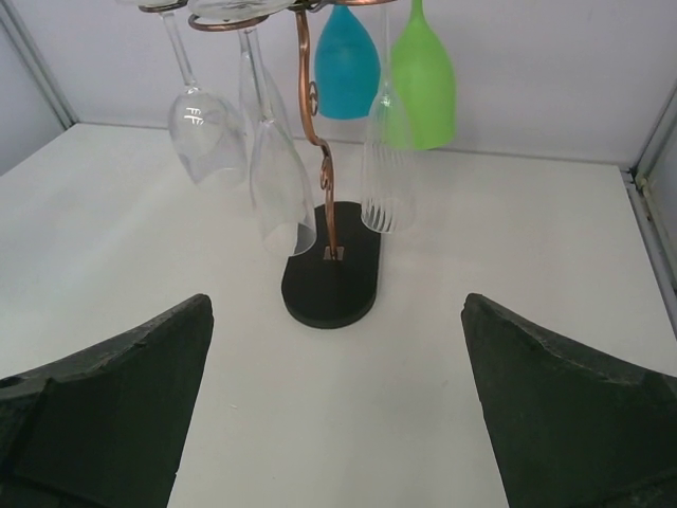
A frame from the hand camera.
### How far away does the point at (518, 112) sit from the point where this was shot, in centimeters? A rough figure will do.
Approximately 70 centimeters.

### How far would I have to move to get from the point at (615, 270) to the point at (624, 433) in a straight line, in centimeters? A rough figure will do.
~55 centimeters

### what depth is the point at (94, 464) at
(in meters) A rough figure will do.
Maybe 0.08 meters.

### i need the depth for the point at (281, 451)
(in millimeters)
393 millimeters from the camera.

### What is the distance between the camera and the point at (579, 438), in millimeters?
The depth is 77 millimeters.

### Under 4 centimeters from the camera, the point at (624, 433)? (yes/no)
no

